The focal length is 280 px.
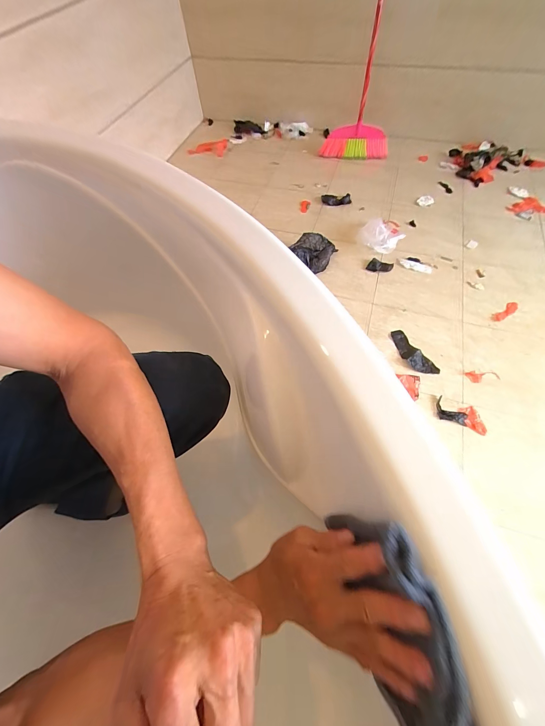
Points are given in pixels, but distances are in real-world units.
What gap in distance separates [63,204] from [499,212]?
152.4 centimetres

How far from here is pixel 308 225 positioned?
1.255 m

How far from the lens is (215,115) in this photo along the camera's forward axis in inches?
75.73

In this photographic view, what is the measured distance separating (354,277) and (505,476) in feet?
2.446

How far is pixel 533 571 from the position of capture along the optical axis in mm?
607

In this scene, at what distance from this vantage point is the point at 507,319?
0.922m

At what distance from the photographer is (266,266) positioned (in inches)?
12.94

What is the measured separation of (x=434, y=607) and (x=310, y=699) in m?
0.677

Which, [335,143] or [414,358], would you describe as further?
[335,143]

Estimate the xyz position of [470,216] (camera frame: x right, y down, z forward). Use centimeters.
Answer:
(83.1, -61.7, 117.0)

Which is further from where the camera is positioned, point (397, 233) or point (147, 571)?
point (397, 233)

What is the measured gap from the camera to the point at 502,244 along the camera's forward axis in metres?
1.073

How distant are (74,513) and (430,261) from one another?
1.291 metres

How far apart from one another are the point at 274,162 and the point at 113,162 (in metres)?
1.240

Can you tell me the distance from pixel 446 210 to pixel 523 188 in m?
0.381

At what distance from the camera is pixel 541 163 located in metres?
1.279

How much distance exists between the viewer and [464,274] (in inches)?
39.50

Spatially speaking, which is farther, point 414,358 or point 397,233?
point 397,233

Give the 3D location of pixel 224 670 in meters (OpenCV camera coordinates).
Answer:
(-0.029, 0.187, 0.170)

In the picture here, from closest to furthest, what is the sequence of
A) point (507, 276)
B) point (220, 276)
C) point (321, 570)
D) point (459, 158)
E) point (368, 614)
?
point (368, 614), point (321, 570), point (220, 276), point (507, 276), point (459, 158)

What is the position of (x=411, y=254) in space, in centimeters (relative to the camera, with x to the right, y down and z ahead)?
(52.7, -41.4, 106.1)

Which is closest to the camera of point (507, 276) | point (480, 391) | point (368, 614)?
point (368, 614)

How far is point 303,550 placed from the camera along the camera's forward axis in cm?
26.7
